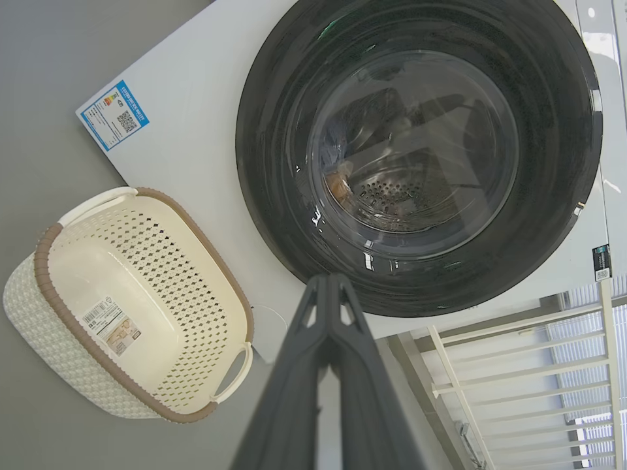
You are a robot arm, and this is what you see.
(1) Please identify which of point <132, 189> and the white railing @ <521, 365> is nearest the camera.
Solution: Point <132, 189>.
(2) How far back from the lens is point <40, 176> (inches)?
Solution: Approx. 17.0 in.
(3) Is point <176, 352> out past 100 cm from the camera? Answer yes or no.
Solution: No.
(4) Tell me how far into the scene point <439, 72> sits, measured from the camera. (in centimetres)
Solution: Approx. 37.2 cm.
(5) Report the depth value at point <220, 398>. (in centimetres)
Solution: Approx. 40.8 cm.
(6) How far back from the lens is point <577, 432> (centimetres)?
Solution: Approx. 140.0 cm.
